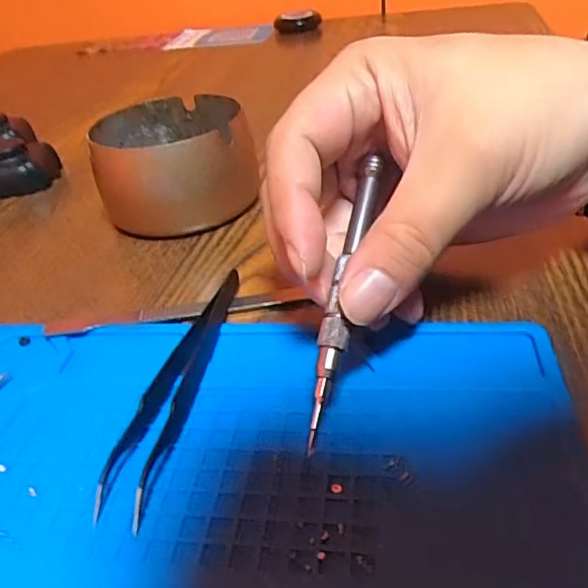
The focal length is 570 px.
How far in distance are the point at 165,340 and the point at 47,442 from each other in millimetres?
57

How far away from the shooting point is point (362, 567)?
0.480ft

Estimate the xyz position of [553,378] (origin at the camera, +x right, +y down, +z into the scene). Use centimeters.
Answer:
(8.5, 2.8, 18.9)

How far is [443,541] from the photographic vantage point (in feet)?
0.496

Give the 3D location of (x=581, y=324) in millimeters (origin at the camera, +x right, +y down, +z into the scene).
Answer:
(107, 11, 214)

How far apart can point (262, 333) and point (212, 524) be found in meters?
0.082

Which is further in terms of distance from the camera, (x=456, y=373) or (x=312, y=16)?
(x=312, y=16)

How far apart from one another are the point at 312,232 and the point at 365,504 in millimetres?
81

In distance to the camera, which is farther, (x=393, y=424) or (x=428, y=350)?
(x=428, y=350)

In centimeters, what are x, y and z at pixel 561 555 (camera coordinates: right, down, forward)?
(6.8, 6.6, 14.6)

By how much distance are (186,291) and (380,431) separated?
0.119 m

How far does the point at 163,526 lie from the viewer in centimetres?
16.2

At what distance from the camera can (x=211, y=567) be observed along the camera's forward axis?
150 mm

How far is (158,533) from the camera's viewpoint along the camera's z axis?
160mm

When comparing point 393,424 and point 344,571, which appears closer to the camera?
point 344,571

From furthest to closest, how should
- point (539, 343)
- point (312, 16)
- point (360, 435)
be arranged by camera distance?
point (312, 16) → point (539, 343) → point (360, 435)

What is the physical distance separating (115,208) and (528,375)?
0.710ft

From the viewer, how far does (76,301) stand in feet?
0.866

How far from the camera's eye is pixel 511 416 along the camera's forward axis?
0.589 feet

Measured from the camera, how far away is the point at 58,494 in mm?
176

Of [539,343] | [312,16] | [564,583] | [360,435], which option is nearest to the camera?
[564,583]

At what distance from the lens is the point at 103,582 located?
150mm

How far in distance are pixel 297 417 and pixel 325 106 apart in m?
0.102
